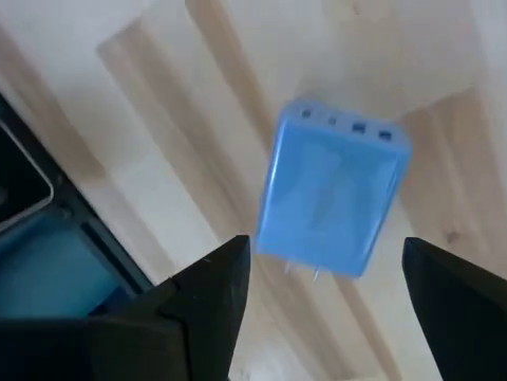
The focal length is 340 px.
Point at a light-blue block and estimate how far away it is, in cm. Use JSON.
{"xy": [342, 152], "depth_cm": 10.7}
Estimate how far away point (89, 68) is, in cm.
13.5
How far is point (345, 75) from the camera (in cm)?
12.1
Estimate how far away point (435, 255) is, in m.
0.090
